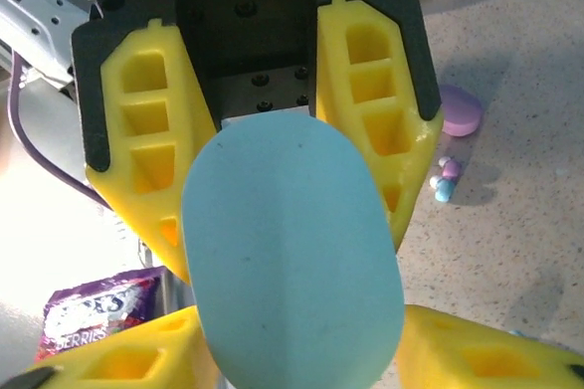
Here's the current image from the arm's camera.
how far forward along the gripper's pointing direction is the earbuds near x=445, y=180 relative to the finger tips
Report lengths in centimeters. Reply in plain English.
The axial distance from the jaws to the earbuds near x=445, y=180 is 25.1 centimeters.
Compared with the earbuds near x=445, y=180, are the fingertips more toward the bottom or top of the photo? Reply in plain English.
The fingertips are closer to the bottom edge than the earbuds near x=445, y=180.
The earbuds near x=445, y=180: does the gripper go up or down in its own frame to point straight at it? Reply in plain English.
In the end effector's frame, the vertical direction toward the earbuds near x=445, y=180 is down.
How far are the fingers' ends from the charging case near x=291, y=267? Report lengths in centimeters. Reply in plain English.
Measured from the fingertips, the charging case near x=291, y=267 is 2.7 centimeters away.
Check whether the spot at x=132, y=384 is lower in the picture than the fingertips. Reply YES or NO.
YES.
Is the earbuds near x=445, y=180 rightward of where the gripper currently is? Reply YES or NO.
YES
